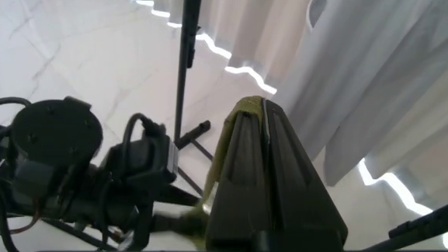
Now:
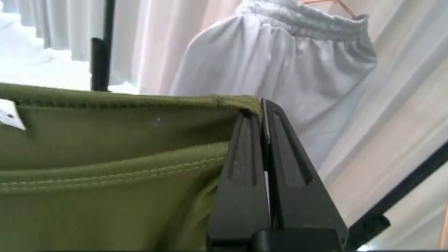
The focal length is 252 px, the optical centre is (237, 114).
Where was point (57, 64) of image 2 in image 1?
[143, 14]
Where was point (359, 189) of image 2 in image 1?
out of view
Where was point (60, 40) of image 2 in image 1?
out of view
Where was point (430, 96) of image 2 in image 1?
out of view
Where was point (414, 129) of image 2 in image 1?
out of view
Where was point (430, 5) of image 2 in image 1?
out of view
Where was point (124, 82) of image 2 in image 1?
[201, 32]
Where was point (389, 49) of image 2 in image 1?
out of view
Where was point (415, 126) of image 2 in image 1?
out of view
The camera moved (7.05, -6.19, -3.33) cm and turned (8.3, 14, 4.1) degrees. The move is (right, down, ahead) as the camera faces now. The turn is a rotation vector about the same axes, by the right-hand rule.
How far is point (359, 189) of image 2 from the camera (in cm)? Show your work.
Match in image 1: out of view, so can't triangulate
Depth by eye ≈ 119.3 cm
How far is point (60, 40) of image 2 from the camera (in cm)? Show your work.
Match in image 1: out of view, so can't triangulate
Depth by eye ≈ 164.2 cm
